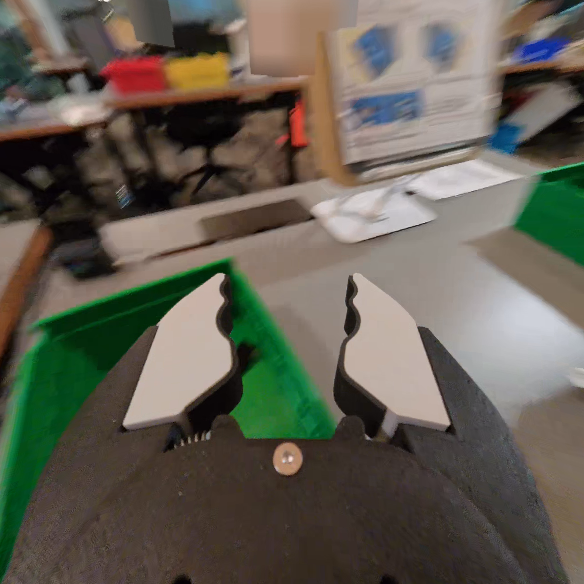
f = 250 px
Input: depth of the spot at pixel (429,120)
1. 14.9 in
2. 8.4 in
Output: 1
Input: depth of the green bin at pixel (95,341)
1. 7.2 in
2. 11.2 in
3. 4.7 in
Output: 2
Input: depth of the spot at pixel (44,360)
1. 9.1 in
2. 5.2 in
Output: 1
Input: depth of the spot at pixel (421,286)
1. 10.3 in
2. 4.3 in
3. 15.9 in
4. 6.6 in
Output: 3
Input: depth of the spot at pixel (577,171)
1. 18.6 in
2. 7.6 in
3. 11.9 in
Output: 1
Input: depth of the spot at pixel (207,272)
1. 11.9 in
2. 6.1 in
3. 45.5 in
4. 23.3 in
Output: 1
